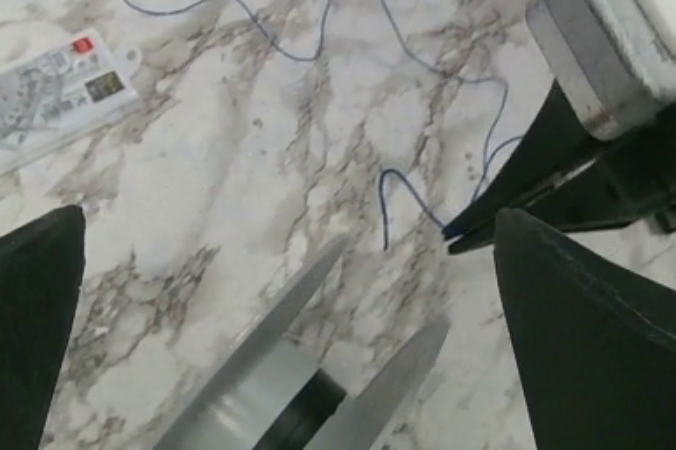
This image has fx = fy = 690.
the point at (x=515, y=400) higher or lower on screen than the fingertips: lower
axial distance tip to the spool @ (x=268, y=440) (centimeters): 0.9
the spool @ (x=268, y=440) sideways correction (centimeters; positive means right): -1.5
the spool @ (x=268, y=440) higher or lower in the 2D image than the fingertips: lower
